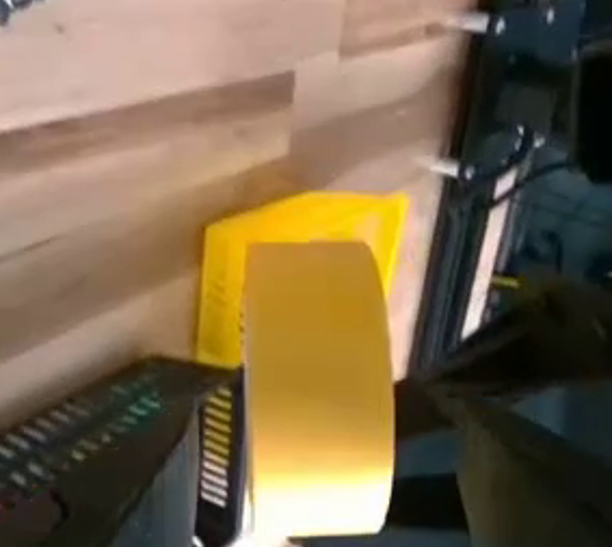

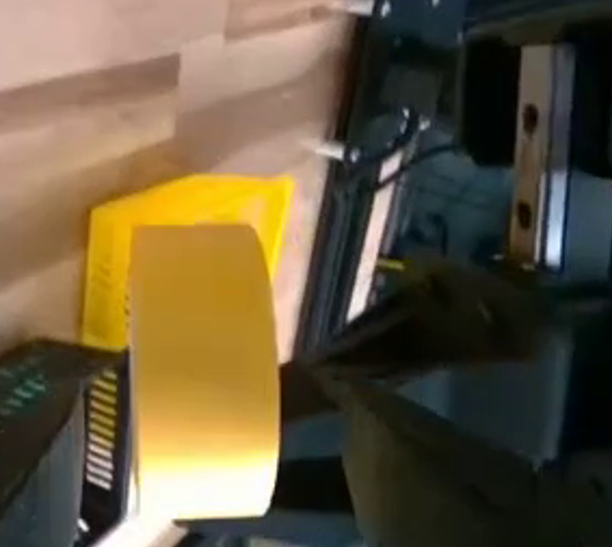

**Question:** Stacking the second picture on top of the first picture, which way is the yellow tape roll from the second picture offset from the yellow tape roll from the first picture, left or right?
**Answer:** left

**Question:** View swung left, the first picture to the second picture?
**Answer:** no

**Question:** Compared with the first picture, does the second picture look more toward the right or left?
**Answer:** right

